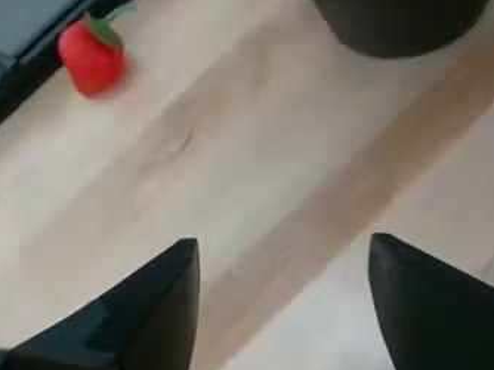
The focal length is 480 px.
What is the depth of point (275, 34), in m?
0.271
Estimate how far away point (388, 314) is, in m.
0.094
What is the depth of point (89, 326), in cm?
6.5
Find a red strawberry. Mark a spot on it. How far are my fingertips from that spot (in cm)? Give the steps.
Where the fingertips would meet: at (281, 256), depth ~ 11.0 cm
Red strawberry: at (92, 52), depth ~ 27.9 cm
Forward = object depth - fingertip depth = 27.9 - 11.0 = 16.9 cm
Right of the fingertips ~ -9.4 cm
Down from the fingertips ~ -8.9 cm
Distance = sqrt(forward**2 + right**2 + down**2) = sqrt(16.9**2 + (-9.4)**2 + (-8.9)**2) = 21.3 cm
